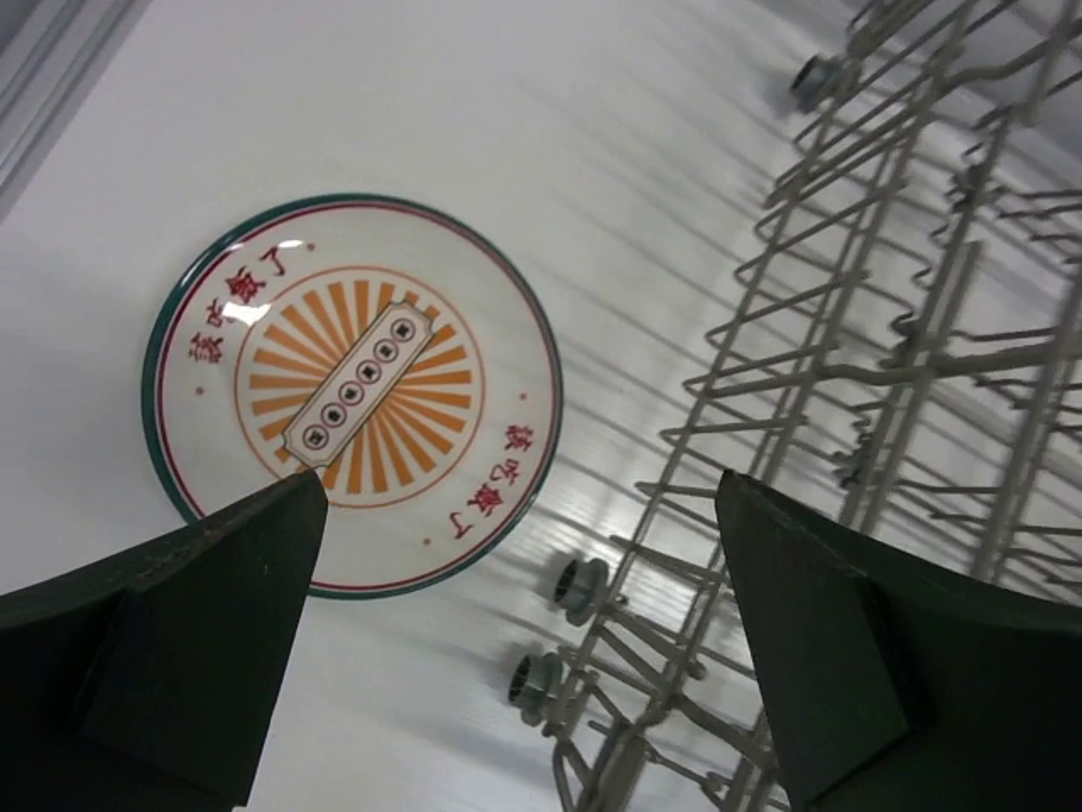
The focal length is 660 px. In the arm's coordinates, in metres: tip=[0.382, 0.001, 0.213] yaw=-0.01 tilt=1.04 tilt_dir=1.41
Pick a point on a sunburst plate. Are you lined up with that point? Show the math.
Sunburst plate: at (357, 398)
Going straight down, the gripper lands at: (439, 501)
Offset right in the image ≈ -0.042 m
Offset up in the image ≈ 0.052 m
Image right, in the arm's axes = (cos(yaw), sin(yaw)) = (cos(-0.01), sin(-0.01)) = (1.000, -0.010)
Image up, in the arm's axes = (-sin(yaw), cos(yaw)) = (0.010, 1.000)
Move = offset right × image right + offset up × image up = -0.042 × (1.000, -0.010) + 0.052 × (0.010, 1.000) = (-0.041, 0.052) m
New position = tip + move = (0.382, 0.001) + (-0.041, 0.052) = (0.341, 0.053) m
Distance to move = √((-0.041)² + 0.052²) = 0.066 m
Lined up (within 0.02 m)? 0.066 ≥ 0.02, so no
